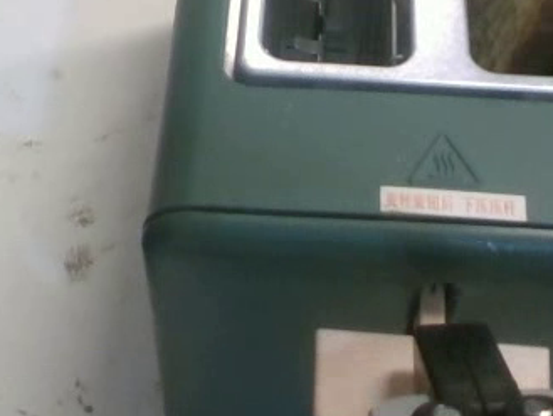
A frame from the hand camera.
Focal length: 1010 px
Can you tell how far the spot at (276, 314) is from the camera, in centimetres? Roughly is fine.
23
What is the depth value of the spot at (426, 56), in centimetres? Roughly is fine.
23
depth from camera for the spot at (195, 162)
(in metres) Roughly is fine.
0.22
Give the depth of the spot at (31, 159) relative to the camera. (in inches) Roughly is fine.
16
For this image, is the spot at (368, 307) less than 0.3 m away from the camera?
yes
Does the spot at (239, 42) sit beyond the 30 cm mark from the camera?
no
